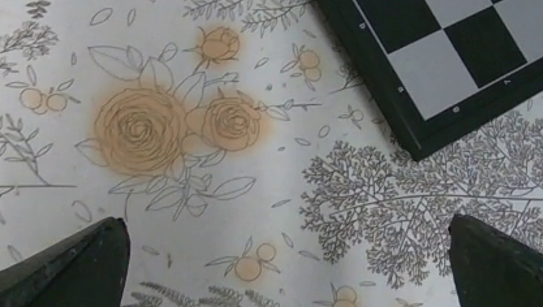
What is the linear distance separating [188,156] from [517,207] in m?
0.17

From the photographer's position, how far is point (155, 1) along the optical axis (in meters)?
0.27

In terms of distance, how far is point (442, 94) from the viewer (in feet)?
0.88

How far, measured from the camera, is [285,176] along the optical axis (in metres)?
0.26

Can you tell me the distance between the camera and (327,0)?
0.884ft

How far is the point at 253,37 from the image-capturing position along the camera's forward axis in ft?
0.91

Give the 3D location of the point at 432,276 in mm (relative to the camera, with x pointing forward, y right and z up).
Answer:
(265, 77, -59)

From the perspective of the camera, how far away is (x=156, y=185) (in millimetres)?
248

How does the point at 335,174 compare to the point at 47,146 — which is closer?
the point at 47,146

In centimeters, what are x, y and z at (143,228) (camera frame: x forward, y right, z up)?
(24.2, -5.4, -3.2)

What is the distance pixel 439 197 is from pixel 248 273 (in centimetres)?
10.3

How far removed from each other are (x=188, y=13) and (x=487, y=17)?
5.98 inches

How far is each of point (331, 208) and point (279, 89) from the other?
0.06 m

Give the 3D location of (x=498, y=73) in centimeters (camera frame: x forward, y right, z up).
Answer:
(27.9, 11.4, 4.0)

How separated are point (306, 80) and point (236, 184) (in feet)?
0.21

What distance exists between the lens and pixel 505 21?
0.946 feet

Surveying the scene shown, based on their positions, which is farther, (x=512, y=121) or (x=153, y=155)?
(x=512, y=121)

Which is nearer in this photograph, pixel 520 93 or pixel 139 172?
pixel 139 172

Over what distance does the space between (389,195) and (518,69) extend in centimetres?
9.4

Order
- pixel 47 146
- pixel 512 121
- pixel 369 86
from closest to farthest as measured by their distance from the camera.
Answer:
pixel 47 146, pixel 369 86, pixel 512 121

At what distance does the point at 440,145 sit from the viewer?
0.26 m

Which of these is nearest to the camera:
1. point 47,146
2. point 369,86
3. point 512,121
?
point 47,146

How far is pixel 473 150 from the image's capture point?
28.8cm
